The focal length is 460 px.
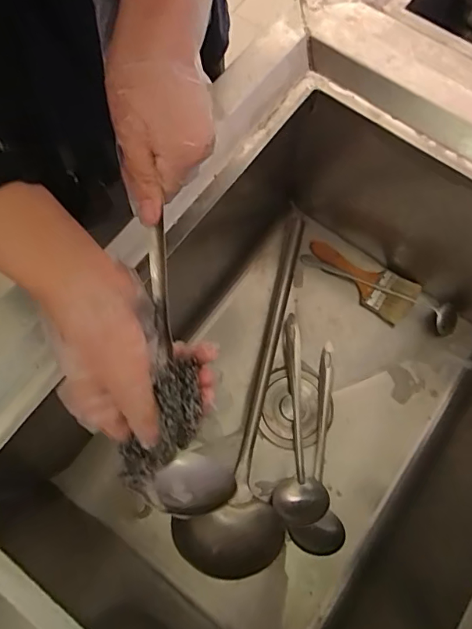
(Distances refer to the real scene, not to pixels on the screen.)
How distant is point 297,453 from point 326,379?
111mm

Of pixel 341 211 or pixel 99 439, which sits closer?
pixel 99 439

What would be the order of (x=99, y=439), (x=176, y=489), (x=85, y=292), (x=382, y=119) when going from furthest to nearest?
(x=99, y=439), (x=382, y=119), (x=176, y=489), (x=85, y=292)

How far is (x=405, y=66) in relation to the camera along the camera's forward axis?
49.8 centimetres

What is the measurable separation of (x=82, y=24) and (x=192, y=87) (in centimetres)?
17.3

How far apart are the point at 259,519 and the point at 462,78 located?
558mm

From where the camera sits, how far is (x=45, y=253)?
253mm

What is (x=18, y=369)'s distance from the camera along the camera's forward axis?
0.405 m

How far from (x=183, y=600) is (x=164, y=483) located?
38.9 centimetres

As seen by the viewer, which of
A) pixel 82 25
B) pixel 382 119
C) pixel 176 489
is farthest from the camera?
pixel 382 119

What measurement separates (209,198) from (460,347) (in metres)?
0.440

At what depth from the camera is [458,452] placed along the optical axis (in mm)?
616

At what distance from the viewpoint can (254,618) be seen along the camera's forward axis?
1.907 ft

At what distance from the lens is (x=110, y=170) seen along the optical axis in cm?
41.3

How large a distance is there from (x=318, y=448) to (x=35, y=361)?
0.390 meters

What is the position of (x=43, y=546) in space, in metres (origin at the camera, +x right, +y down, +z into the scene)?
(-0.211, 0.255, 0.523)

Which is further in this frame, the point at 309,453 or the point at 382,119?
the point at 309,453

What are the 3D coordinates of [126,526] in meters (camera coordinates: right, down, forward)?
(-0.134, 0.259, 0.579)

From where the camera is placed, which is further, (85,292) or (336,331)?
(336,331)

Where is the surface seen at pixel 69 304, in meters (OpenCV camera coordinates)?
(-0.089, -0.006, 0.249)

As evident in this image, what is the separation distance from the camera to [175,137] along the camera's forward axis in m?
0.263

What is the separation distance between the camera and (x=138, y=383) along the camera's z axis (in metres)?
0.255

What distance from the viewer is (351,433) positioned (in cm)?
64.8
